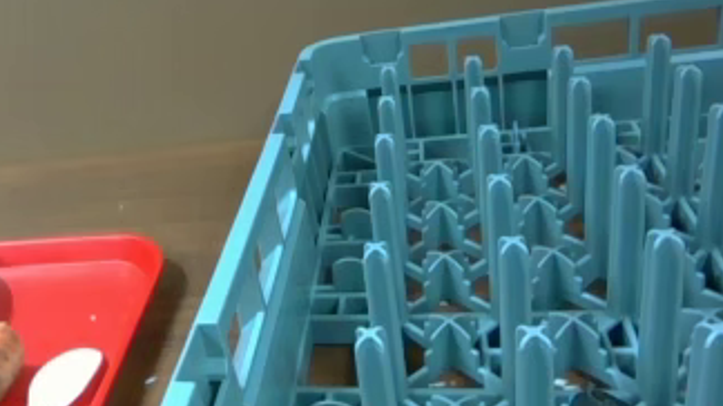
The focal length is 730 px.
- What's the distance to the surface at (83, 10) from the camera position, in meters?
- 0.579 meters
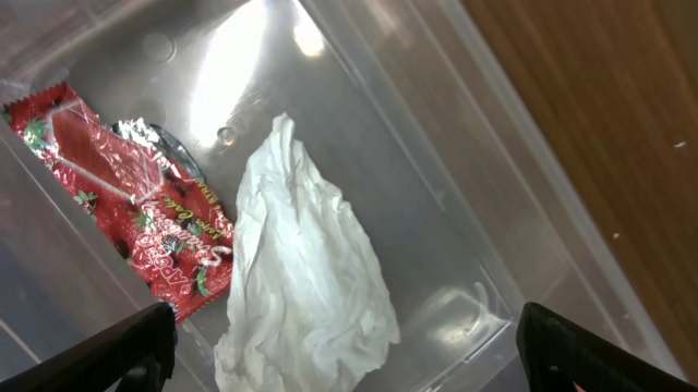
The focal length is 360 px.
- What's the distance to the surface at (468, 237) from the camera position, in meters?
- 0.228 meters
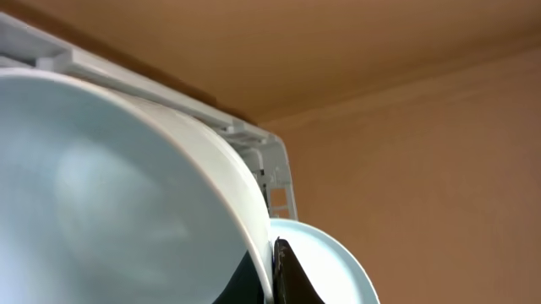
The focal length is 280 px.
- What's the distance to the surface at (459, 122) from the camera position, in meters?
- 0.475 meters
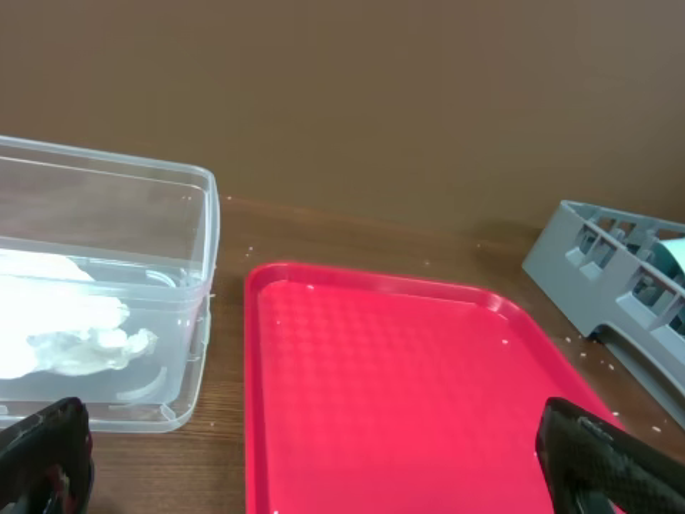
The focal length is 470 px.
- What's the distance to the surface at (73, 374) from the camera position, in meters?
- 0.266 meters
